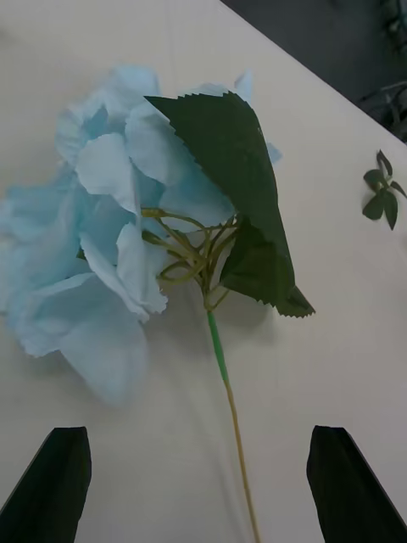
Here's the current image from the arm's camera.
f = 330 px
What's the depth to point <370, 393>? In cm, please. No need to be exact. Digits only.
34
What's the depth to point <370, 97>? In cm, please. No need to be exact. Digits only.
279
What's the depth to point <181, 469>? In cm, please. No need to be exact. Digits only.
18
